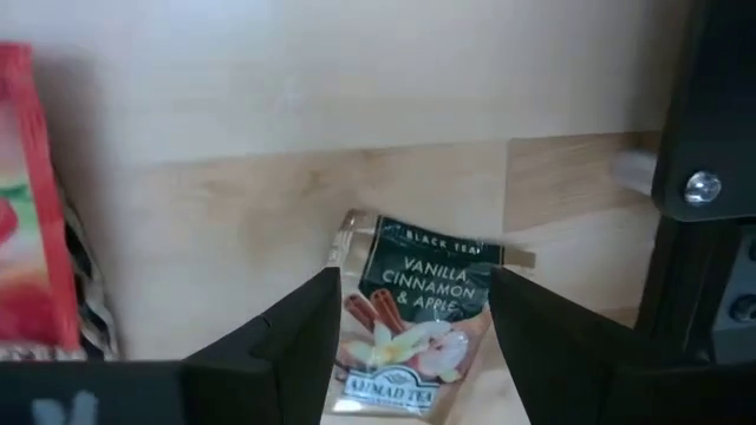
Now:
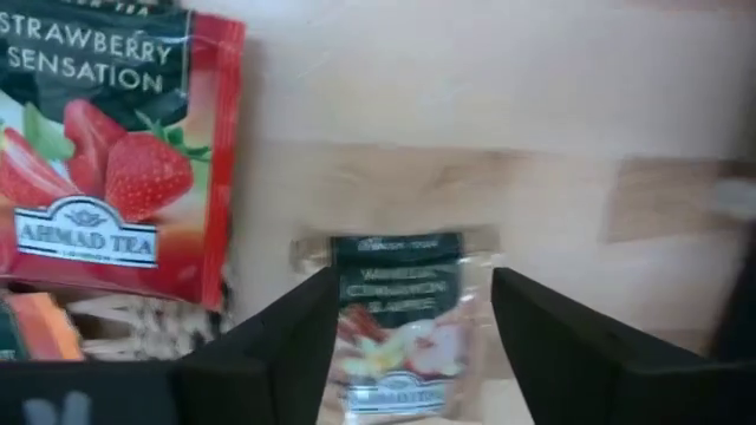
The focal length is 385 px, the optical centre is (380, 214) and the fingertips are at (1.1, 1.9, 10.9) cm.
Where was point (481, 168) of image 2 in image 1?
[354, 167]
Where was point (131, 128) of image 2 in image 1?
out of view
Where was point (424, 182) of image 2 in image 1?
[292, 188]
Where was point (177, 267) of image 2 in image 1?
[25, 310]
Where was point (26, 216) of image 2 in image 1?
out of view
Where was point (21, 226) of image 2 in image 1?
out of view
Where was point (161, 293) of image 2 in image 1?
[10, 340]
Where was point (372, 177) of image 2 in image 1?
[233, 191]
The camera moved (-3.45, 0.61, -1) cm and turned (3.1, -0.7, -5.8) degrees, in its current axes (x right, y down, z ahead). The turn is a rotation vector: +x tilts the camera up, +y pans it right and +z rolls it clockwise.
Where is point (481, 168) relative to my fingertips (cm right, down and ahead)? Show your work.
Same point in image 1: (354, 167)
Lens distortion: small
Without the rotation = (354, 167) rotated by (-3.1, 0.7, 5.8) degrees = (363, 186)
Shift in x = 363 - 481 = -118 px
Pixels from centre = 363 - 380 = -17 px
Depth = (focal length × move right - pixels from centre × move ahead) / shift = (385 × (-3.45) - (-17) × (-1)) / (-118) = (-1328.25 - 17) / (-118) = -1345.25 / (-118) = 11.4 cm
Right of the camera = (x - centre x) × depth / focal length = (481 - 380) × 11.4 / 385 = 3.0 cm
Down from the camera = (y - centre y) × depth / focal length = (168 - 214) × 11.4 / 385 = -1.4 cm
Offset = (right, down, depth) - fingertips = (3.0, -1.4, 11.4) - (1.1, 1.9, 10.9) = (1.9, -3.3, 0.5) cm
Between the fingers? no
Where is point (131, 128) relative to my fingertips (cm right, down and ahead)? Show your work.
Same point in image 1: out of view, so can't triangulate
Depth ≈ 9.5 cm
Right of the camera = (x - centre x) × depth / focal length = (131 - 380) × 9.5 / 385 = -6.1 cm
Down from the camera = (y - centre y) × depth / focal length = (128 - 214) × 9.5 / 385 = -2.1 cm
Offset = (right, down, depth) - fingertips = (-6.1, -2.1, 9.5) - (1.1, 1.9, 10.9) = (-7.2, -4.0, -1.4) cm
Between the fingers? no
